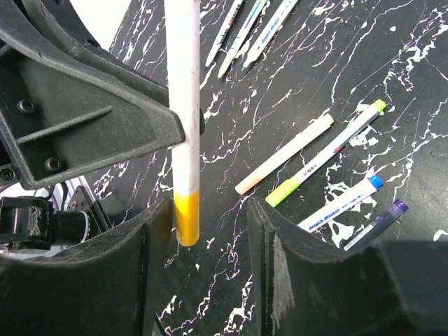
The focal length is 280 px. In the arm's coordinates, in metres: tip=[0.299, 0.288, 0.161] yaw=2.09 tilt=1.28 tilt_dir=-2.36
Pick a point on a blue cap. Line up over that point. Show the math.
Blue cap: at (375, 181)
Where the gripper would land: (209, 201)
Offset right in the picture ≈ 0.061 m
Offset up in the picture ≈ 0.028 m
Picture right, in the arm's axes = (cos(yaw), sin(yaw)) = (cos(2.09), sin(2.09)) = (-0.496, 0.868)
Picture up, in the arm's axes = (-sin(yaw), cos(yaw)) = (-0.868, -0.496)
Move = offset right × picture right + offset up × picture up = 0.061 × (-0.496, 0.868) + 0.028 × (-0.868, -0.496) = (-0.055, 0.039) m
Goal = tip + move = (0.299, 0.288) + (-0.055, 0.039) = (0.244, 0.327) m
Length of the move = √((-0.055)² + 0.039²) = 0.067 m
Lined up before moving (within 0.02 m)? 0.067 ≥ 0.02, so no
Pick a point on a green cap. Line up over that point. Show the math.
Green cap: at (285, 189)
Where the gripper would land: (209, 201)
Offset right in the picture ≈ -0.018 m, after correcting for the viewing angle (in raw pixels, the point is right of the landing spot)
Offset up in the picture ≈ 0.033 m
Picture right, in the arm's axes = (cos(yaw), sin(yaw)) = (cos(2.09), sin(2.09)) = (-0.496, 0.868)
Picture up, in the arm's axes = (-sin(yaw), cos(yaw)) = (-0.868, -0.496)
Move = offset right × picture right + offset up × picture up = -0.018 × (-0.496, 0.868) + 0.033 × (-0.868, -0.496) = (-0.020, -0.032) m
Goal = tip + move = (0.299, 0.288) + (-0.020, -0.032) = (0.279, 0.256) m
Length of the move = √((-0.020)² + (-0.032)²) = 0.038 m
Lined up before moving (within 0.02 m)? 0.038 ≥ 0.02, so no
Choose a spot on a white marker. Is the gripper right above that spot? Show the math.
White marker: at (323, 124)
Where the gripper would land: (209, 201)
Offset right in the picture ≈ 0.026 m
Offset up in the picture ≈ 0.089 m
Picture right, in the arm's axes = (cos(yaw), sin(yaw)) = (cos(2.09), sin(2.09)) = (-0.496, 0.868)
Picture up, in the arm's axes = (-sin(yaw), cos(yaw)) = (-0.868, -0.496)
Move = offset right × picture right + offset up × picture up = 0.026 × (-0.496, 0.868) + 0.089 × (-0.868, -0.496) = (-0.090, -0.022) m
Goal = tip + move = (0.299, 0.288) + (-0.090, -0.022) = (0.209, 0.266) m
Length of the move = √((-0.090)² + (-0.022)²) = 0.093 m
Lined up (within 0.02 m)? 0.093 ≥ 0.02, so no
